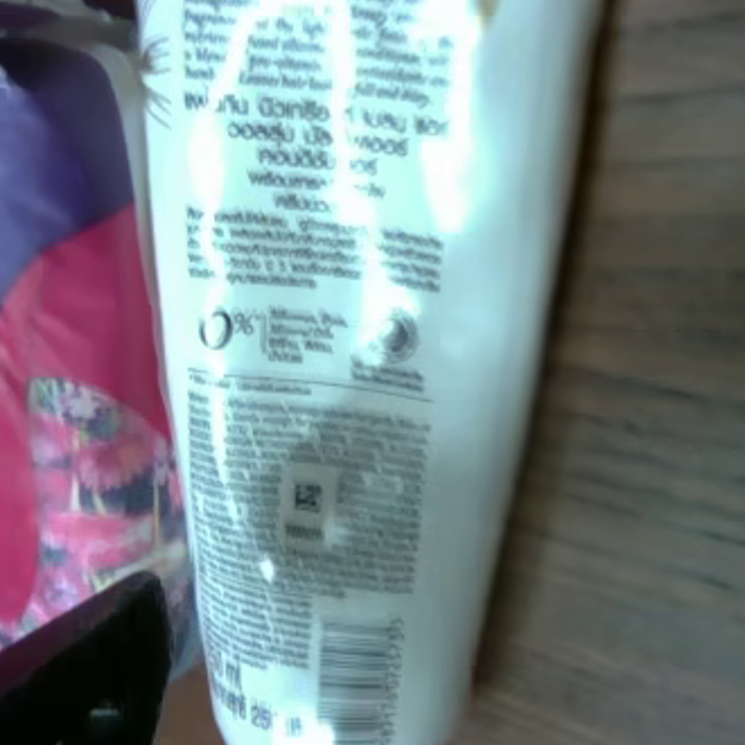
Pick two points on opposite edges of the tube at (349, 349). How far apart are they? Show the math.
True span: about 5.6 cm
Edge pixels: (165, 349), (538, 349)
Span in the image = 538 - 165 = 373 px
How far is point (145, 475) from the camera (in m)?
0.119
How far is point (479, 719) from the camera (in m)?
0.174
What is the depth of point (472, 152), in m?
0.097
